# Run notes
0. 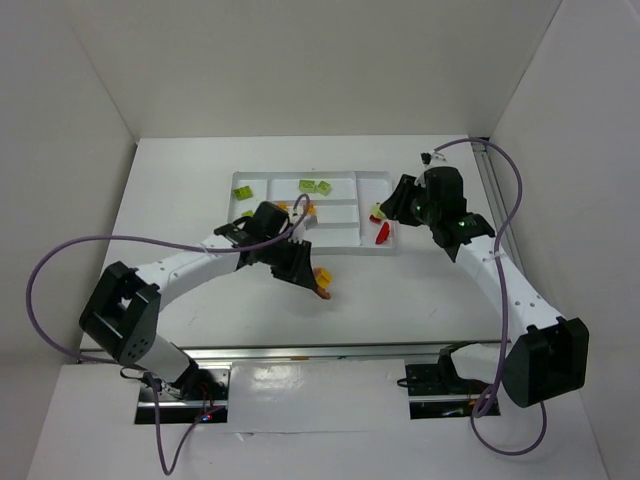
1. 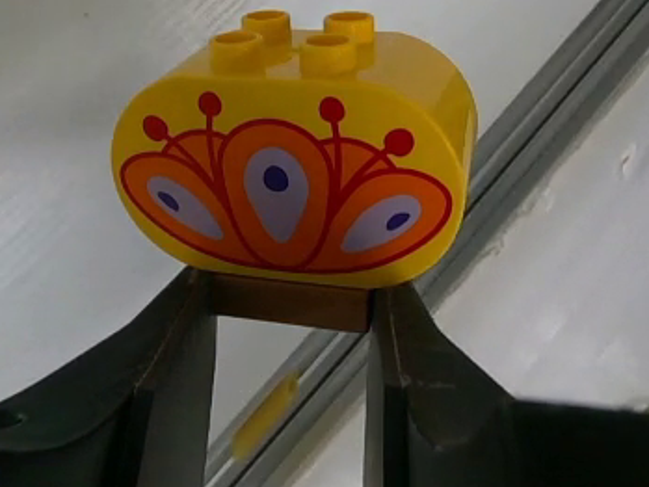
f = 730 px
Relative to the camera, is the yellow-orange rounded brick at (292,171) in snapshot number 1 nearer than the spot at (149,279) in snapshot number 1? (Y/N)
Y
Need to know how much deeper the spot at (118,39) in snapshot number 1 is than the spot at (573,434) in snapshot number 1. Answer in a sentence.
The gap is 6.6 inches.
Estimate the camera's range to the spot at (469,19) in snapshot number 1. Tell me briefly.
11.1 inches.
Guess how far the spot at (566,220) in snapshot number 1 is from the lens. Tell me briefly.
14.1 inches or so.
